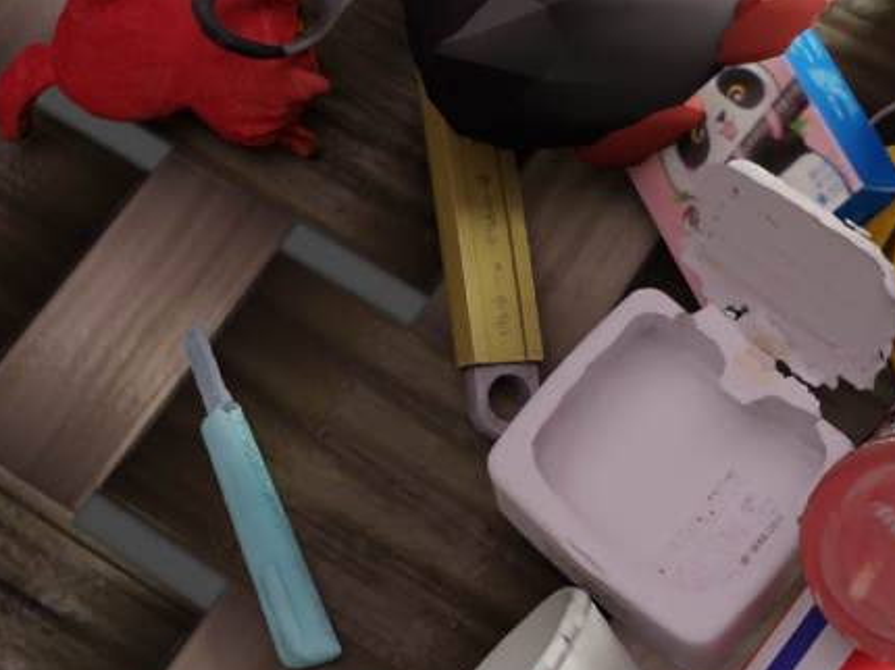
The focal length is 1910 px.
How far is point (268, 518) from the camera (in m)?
0.69
